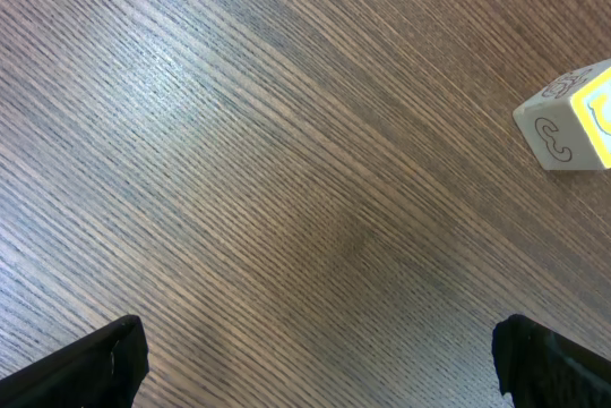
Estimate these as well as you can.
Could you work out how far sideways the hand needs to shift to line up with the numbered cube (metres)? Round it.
With respect to the gripper tips, the lateral displacement of the numbered cube is 0.09 metres right.
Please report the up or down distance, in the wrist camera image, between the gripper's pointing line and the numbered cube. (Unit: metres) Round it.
On the wrist cam picture, the numbered cube is away from where the fingers aim, vertically, by 0.04 metres up.
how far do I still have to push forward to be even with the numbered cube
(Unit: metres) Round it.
Depth-wise, along the approach, the numbered cube lies in front of the fingers by 0.06 metres.
